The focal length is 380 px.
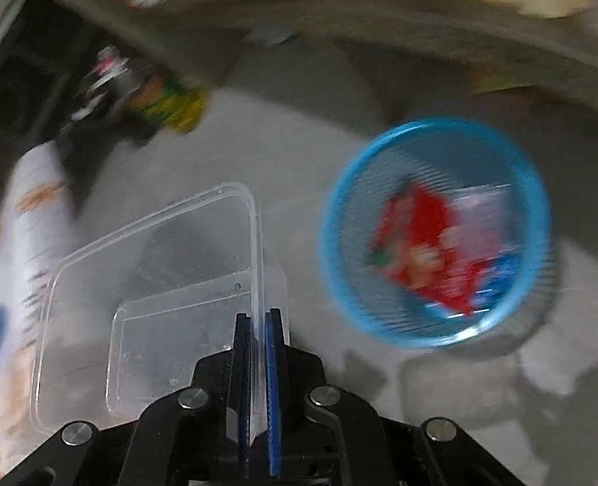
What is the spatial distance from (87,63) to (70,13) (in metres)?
0.229

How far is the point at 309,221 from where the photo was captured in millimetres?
725

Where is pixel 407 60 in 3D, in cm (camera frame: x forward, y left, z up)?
(67.6, -22.8, 36.4)

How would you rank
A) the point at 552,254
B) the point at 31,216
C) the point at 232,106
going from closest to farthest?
the point at 31,216 → the point at 552,254 → the point at 232,106

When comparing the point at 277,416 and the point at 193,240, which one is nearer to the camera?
the point at 277,416

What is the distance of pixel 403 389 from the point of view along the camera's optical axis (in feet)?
1.731

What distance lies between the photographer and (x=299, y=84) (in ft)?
2.796

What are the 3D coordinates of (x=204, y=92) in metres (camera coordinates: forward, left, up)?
(1.070, 0.283, 0.468)

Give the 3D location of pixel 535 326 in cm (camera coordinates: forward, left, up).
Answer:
(44.1, -33.4, -11.6)

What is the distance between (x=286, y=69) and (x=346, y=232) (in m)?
0.639

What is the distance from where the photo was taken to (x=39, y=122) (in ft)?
3.790

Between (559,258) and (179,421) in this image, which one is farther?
(559,258)

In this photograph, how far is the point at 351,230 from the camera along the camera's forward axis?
0.438m

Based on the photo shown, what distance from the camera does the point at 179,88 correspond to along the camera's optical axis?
3.262 feet

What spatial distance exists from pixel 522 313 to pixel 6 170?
1.830 metres

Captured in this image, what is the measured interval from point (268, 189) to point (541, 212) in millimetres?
595

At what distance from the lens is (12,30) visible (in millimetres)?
792

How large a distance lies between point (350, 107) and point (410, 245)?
38.8cm

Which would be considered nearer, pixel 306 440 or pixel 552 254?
pixel 306 440

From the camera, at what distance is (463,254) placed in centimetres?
45.5

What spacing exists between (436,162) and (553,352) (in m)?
0.311

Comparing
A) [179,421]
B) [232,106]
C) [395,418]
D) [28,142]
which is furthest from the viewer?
[28,142]

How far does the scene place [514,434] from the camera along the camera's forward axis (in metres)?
0.410
